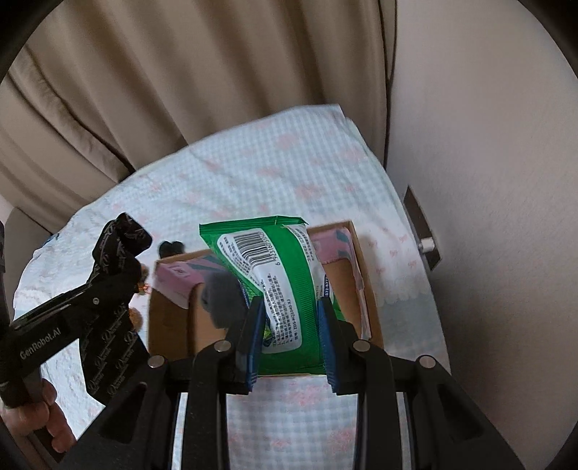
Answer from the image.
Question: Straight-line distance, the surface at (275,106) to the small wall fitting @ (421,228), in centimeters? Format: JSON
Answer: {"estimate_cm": 58.6}

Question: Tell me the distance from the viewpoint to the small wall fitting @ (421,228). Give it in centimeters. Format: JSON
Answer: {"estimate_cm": 54.8}

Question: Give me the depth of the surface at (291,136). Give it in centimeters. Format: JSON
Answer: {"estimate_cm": 48.2}

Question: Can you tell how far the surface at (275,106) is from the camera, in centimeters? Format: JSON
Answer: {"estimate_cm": 62.1}

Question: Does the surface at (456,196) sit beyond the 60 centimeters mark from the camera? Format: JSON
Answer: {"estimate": false}

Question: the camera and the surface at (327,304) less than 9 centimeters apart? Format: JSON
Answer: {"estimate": false}

